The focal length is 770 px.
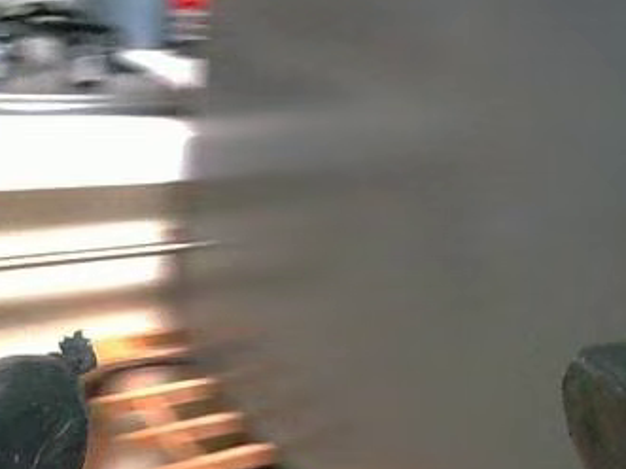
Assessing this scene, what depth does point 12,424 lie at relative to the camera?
0.074 m

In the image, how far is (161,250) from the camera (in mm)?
497

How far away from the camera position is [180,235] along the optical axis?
48.8 cm

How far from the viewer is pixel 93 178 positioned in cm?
53.0

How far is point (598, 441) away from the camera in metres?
0.094

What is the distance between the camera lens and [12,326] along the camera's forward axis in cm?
55.0

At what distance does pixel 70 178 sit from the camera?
523 millimetres
